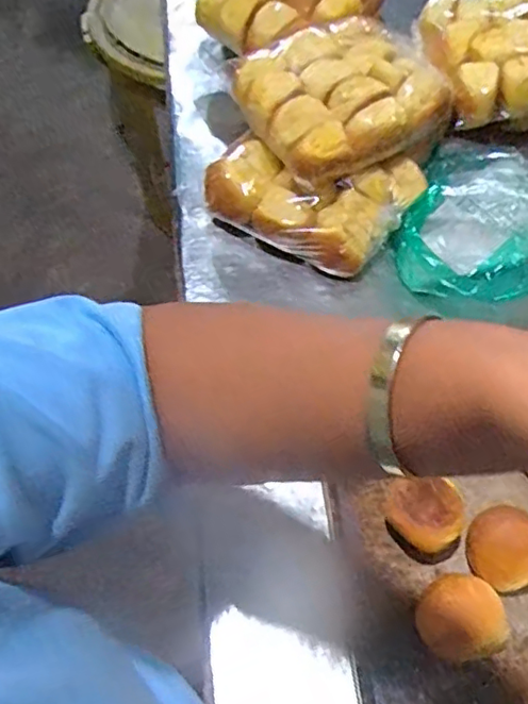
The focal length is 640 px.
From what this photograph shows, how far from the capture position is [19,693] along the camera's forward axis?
223 mm

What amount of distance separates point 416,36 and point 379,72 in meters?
0.07

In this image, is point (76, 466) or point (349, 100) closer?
point (76, 466)

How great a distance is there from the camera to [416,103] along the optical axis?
0.59 m

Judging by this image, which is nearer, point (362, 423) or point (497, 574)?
point (362, 423)

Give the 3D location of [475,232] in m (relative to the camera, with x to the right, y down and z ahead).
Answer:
(0.218, -0.123, 0.648)

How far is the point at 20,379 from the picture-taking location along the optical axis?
239 mm

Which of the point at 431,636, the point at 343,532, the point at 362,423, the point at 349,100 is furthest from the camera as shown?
the point at 349,100

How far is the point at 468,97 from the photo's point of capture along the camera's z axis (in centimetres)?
65.9

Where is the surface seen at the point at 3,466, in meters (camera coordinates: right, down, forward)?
(-0.090, 0.040, 0.229)

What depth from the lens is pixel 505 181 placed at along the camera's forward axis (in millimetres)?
621

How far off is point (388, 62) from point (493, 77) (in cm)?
12.4

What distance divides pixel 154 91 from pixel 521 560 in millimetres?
1251

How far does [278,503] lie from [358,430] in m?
0.31

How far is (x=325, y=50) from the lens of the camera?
630 millimetres

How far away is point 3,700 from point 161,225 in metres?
1.59

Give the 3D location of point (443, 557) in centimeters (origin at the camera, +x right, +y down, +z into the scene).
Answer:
(14.1, 16.2, 49.2)

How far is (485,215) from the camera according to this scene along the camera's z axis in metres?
0.63

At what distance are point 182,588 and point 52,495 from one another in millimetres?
270

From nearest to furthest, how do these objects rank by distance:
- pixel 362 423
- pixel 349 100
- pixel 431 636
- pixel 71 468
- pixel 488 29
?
pixel 362 423 → pixel 71 468 → pixel 431 636 → pixel 349 100 → pixel 488 29

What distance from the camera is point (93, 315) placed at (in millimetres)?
295

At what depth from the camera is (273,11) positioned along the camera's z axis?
686 millimetres

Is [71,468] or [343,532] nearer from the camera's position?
[71,468]
